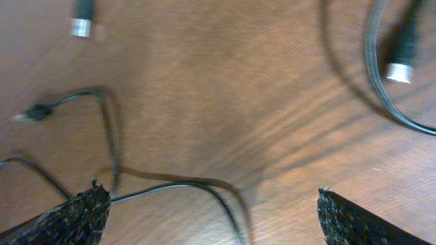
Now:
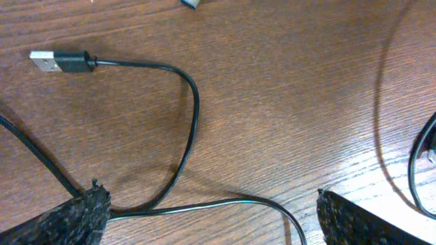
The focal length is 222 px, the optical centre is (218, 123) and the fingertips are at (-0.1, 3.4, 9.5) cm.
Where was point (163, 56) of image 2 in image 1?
[83, 84]
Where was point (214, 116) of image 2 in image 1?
[129, 117]
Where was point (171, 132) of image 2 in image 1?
[105, 141]
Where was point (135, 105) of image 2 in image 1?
[80, 128]
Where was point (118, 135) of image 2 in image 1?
[78, 152]
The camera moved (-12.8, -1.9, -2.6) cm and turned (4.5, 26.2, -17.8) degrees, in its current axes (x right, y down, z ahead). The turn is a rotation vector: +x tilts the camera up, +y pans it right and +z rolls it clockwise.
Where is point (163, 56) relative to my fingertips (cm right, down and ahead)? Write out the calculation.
Same point in image 1: (83, 84)
Lens distortion: small
With the camera's turn undone = (83, 84) rotated by (-4.5, -26.2, 17.8) degrees = (-88, 5)
Shift in x = -88 - 163 = -251 px
Pixels from centre = -88 - 218 = -306 px
Depth = (focal length · move right - pixels from centre · move ahead) / shift = (222 · (-12.8) - (-306) · (-2.6)) / (-251) = (-2841.6 - 795.6) / (-251) = -3637.2 / (-251) = 14.5 cm
Right of the camera = (x - centre x) · depth / focal length = (163 - 218) · 14.5 / 222 = -3.6 cm
Down from the camera = (y - centre y) · depth / focal length = (56 - 123) · 14.5 / 222 = -4.4 cm
From the fingertips = (right, down, depth) - fingertips = (-3.6, -4.4, 14.5) - (-0.1, 3.4, 9.5) = (-3.5, -7.8, 5.0) cm
Between the fingers? no
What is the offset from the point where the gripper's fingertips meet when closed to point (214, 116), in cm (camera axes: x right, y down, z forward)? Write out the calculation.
Same point in image 1: (129, 117)
Lens distortion: small
With the camera's turn undone = (129, 117) rotated by (-4.5, -26.2, 17.8) degrees = (-19, 79)
Shift in x = -19 - 214 = -233 px
Pixels from centre = -19 - 218 = -237 px
Depth = (focal length · move right - pixels from centre · move ahead) / shift = (222 · (-12.8) - (-237) · (-2.6)) / (-233) = (-2841.6 - 616.2) / (-233) = -3457.8 / (-233) = 14.8 cm
Right of the camera = (x - centre x) · depth / focal length = (214 - 218) · 14.8 / 222 = -0.3 cm
Down from the camera = (y - centre y) · depth / focal length = (116 - 123) · 14.8 / 222 = -0.5 cm
From the fingertips = (right, down, depth) - fingertips = (-0.3, -0.5, 14.8) - (-0.1, 3.4, 9.5) = (-0.2, -3.9, 5.3) cm
Between the fingers? no
